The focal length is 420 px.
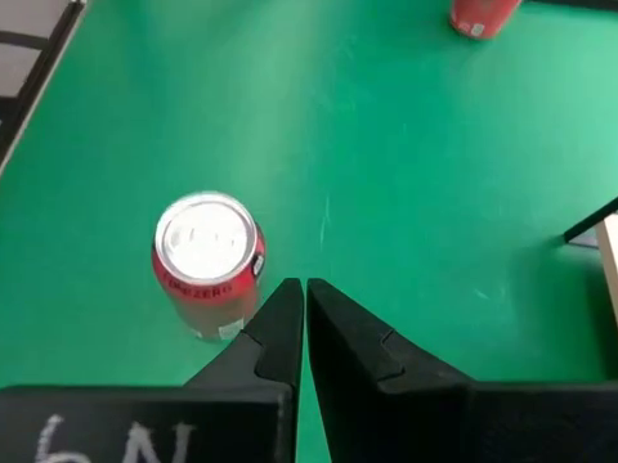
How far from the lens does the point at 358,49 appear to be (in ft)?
1.571

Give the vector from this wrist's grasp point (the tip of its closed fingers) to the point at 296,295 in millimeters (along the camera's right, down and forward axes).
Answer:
(-3, -4, -18)

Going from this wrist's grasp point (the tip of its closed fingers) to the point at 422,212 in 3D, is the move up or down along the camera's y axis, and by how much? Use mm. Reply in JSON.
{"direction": "up", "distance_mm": 35}

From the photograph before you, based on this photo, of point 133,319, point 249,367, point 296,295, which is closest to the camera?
point 249,367

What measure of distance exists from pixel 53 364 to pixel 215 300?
166 millimetres

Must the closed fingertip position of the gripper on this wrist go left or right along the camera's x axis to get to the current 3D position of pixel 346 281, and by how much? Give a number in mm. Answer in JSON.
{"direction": "right", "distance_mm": 30}

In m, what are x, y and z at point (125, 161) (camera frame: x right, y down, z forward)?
(-0.172, -0.066, 0.377)

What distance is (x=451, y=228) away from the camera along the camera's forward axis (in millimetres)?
387

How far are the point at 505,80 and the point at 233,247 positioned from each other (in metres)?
0.407

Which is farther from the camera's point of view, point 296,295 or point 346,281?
point 346,281

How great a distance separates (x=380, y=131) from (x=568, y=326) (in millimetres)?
236

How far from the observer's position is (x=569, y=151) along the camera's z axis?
0.446 metres

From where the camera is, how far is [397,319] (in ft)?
1.123

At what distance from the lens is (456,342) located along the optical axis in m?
0.340

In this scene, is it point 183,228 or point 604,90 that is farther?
point 604,90

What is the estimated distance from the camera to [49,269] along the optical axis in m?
0.322

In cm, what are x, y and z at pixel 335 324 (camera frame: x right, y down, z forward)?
(0.5, 1.7, 7.8)

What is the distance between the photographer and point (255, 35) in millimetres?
472

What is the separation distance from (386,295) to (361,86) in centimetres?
23.1

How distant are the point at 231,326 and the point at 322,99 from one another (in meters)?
0.267

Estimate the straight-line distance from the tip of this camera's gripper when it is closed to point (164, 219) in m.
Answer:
0.142

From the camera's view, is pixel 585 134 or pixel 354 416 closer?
pixel 354 416

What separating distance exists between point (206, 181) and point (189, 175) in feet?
0.056

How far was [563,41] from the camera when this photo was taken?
20.69 inches

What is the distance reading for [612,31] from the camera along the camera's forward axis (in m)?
0.543

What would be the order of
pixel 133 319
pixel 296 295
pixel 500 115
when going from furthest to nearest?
pixel 500 115 → pixel 133 319 → pixel 296 295

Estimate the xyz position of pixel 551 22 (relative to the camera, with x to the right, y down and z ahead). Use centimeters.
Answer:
(29.9, -25.9, 54.0)
